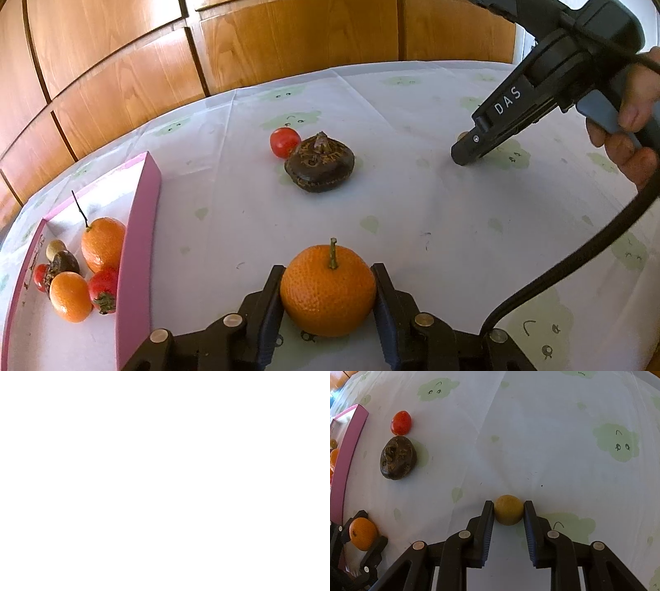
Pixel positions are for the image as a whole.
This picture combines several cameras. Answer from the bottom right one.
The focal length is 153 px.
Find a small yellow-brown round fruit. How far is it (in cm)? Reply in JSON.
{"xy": [508, 510], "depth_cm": 10.8}
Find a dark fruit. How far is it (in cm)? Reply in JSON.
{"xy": [397, 458], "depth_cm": 12.1}
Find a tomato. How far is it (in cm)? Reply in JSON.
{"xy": [401, 423], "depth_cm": 14.0}
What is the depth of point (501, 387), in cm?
16.1
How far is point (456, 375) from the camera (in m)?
0.176
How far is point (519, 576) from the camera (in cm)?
10.2
